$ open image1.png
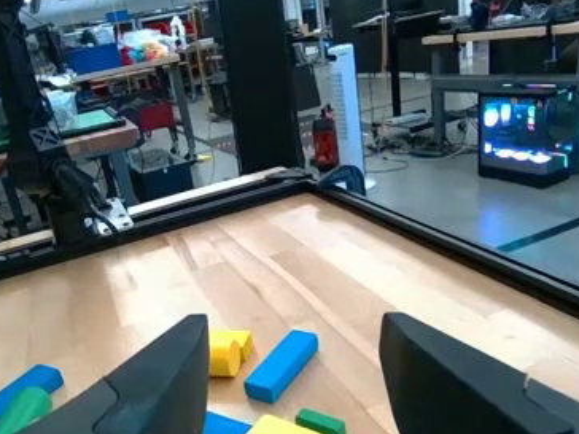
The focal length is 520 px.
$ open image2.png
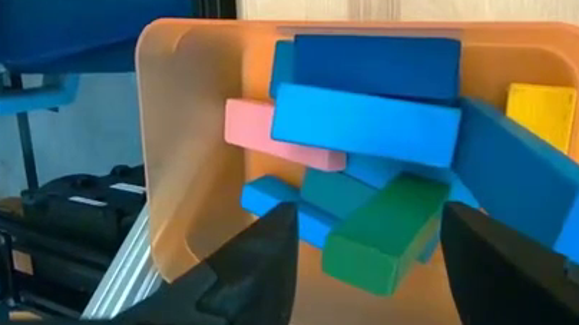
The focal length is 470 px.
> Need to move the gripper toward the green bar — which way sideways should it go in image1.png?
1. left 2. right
1
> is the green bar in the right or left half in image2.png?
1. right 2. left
1
